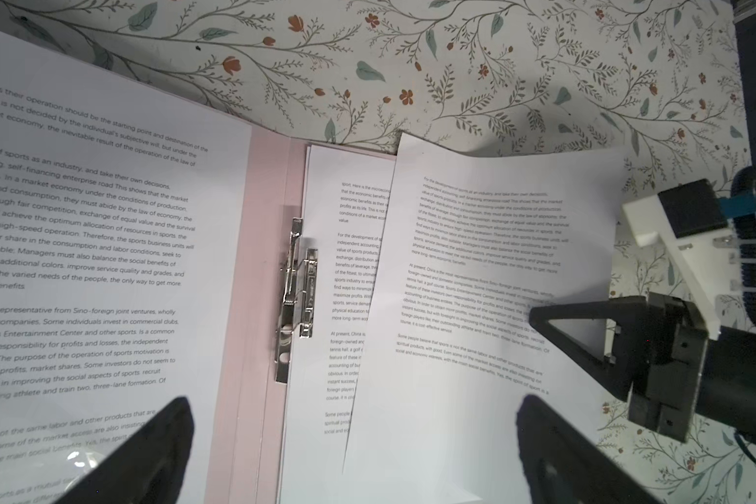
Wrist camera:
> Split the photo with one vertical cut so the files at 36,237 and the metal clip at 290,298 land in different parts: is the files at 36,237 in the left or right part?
left
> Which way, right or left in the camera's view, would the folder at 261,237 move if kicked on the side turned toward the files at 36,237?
right
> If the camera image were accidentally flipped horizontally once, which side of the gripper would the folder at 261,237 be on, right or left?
right
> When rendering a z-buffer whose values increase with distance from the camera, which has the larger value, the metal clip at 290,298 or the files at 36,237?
the metal clip
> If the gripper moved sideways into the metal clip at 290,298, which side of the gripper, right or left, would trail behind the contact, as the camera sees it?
right
